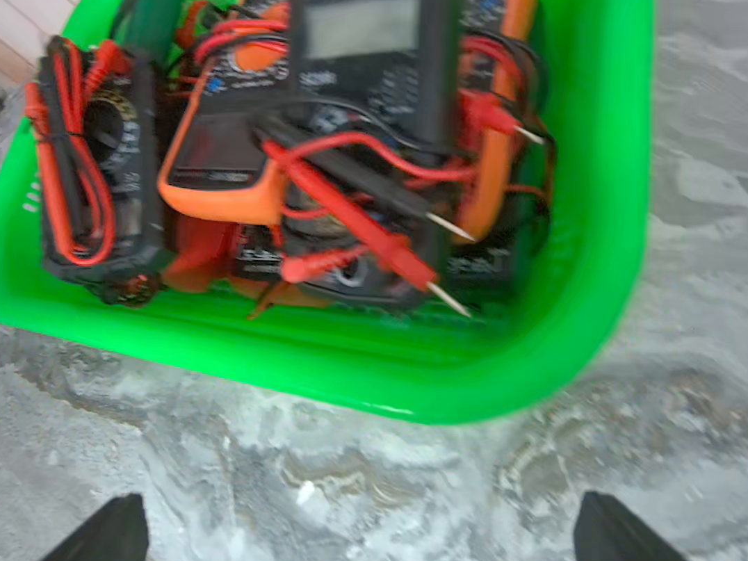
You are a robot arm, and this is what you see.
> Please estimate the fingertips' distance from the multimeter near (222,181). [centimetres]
Approximately 16.2 centimetres.
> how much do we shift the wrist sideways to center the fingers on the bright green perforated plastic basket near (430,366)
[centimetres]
2.2 centimetres to the right, roughly.
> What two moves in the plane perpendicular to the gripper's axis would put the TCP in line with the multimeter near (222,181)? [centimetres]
Move the gripper 6.8 centimetres to the left and 2.1 centimetres up.
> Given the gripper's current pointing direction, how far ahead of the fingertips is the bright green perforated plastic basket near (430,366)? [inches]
Approx. 2.7 inches.
